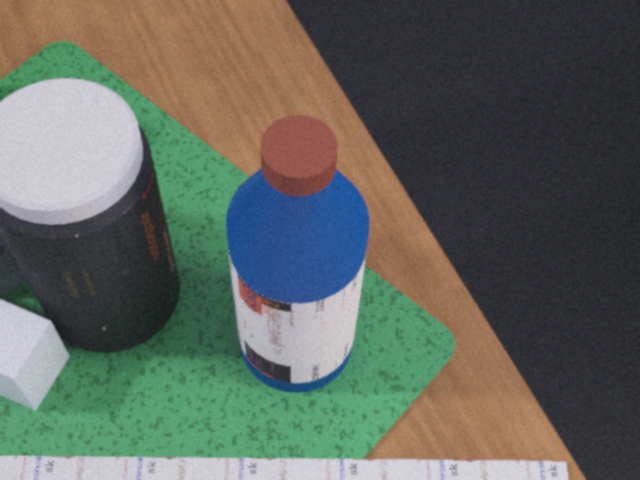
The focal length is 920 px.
Question: What distance is the bottle located at column 297, row 258 from the camera at, in millimetres? Just the number.
Answer: 383

Question: What distance is point column 425, row 247 from the camera at, in millimetres? Just the number.
Answer: 553

Question: What distance is the jar located at column 86, row 214 from the camera at, in millimetres? Just the number.
Answer: 391

Question: What distance is point column 307, row 270 from the camera at, in millimetres? Just the number.
Answer: 387

